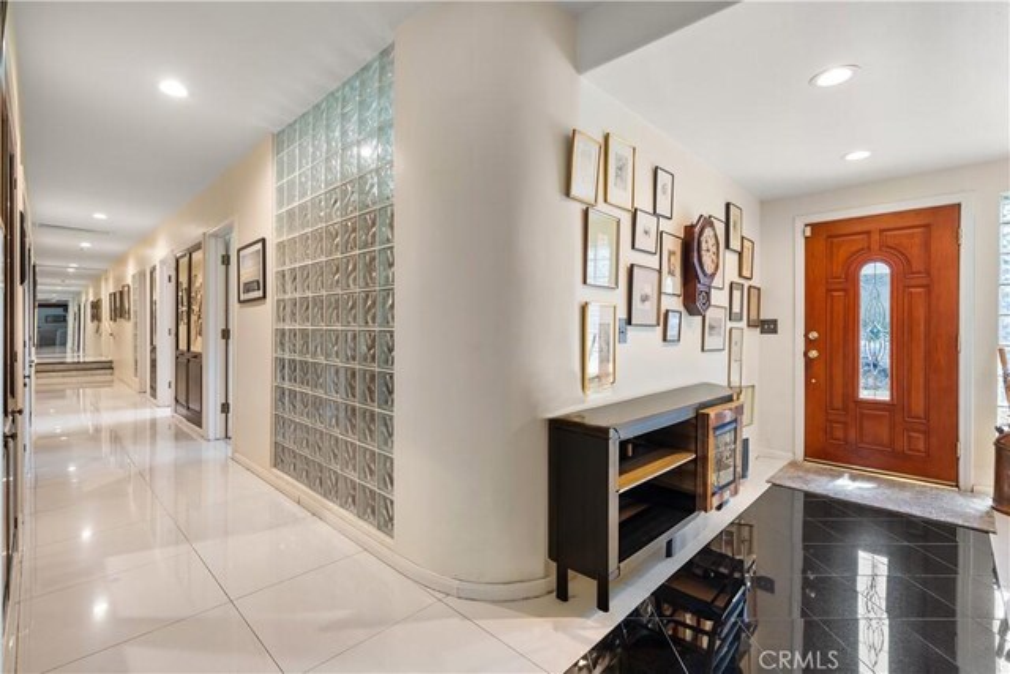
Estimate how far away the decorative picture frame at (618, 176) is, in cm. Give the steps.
Opposite edges: (620, 137), (620, 208)
Physical size ~ 36.8 cm
Size in the image = 208 - 137 = 71 px
Focal length ~ 470 px
Depth = focal length * physical size / size in the image = 470 * 36.8 / 71 = 243.6 cm
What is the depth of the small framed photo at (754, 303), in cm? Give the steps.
Opposite edges: (754, 285), (753, 328)
Physical size ~ 37.7 cm
Size in the image = sqrt((754 - 753)**2 + (328 - 285)**2) = 43 px
Depth = focal length * physical size / size in the image = 470 * 37.7 / 43 = 412.1 cm
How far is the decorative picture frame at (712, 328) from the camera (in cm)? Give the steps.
Opposite edges: (715, 305), (713, 352)
Physical size ~ 34.2 cm
Size in the image = sqrt((715 - 713)**2 + (352 - 305)**2) = 47 px
Depth = focal length * physical size / size in the image = 470 * 34.2 / 47 = 342.0 cm
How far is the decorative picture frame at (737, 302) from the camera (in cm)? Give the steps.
Opposite edges: (736, 281), (736, 322)
Physical size ~ 33.2 cm
Size in the image = 322 - 281 = 41 px
Depth = focal length * physical size / size in the image = 470 * 33.2 / 41 = 380.6 cm
